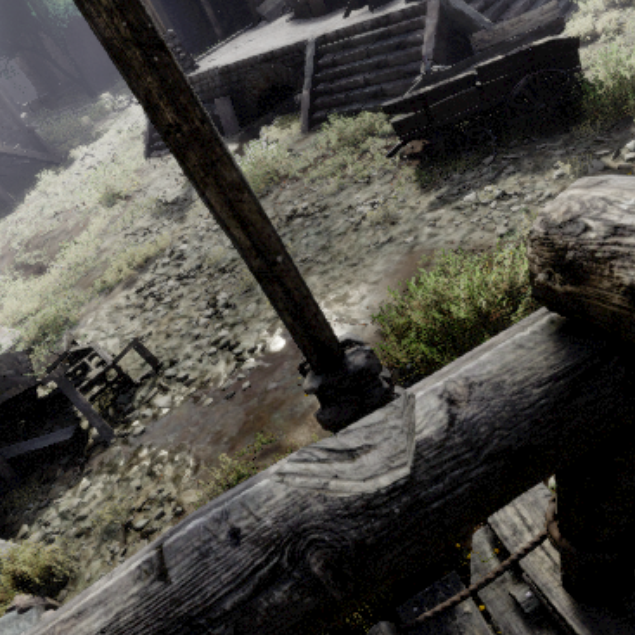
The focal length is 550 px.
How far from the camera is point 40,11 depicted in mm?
35537

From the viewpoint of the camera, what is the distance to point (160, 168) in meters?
18.2

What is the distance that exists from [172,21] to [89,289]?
30228mm

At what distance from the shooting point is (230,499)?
5.48 ft

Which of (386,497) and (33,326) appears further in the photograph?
(33,326)

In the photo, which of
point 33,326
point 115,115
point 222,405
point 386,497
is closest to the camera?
point 386,497

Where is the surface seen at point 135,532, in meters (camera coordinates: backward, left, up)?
(-5.84, 1.85, -2.24)

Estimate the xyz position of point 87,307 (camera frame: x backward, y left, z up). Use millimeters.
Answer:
(-11617, 4419, 134)

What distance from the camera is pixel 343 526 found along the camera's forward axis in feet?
5.00

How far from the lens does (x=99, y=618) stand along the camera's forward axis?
1567 mm

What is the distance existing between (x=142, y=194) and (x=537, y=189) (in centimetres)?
1215

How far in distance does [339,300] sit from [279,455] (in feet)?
8.45

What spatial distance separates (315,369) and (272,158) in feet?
30.9

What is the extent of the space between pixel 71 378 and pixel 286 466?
8168mm

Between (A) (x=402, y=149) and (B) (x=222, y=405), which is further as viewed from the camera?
(A) (x=402, y=149)

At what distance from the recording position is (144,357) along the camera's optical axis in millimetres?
8222

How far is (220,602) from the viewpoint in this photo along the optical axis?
1.51 meters

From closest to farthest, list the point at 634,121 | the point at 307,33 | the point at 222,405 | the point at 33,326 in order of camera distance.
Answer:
the point at 222,405 → the point at 634,121 → the point at 33,326 → the point at 307,33

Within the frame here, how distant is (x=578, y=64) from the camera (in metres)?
8.42

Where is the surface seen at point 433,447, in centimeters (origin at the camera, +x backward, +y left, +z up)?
(-153, -34, -37)

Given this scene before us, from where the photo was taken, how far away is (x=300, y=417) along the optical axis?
19.8 feet

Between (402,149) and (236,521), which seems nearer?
(236,521)

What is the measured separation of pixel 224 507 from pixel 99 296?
10.9 meters
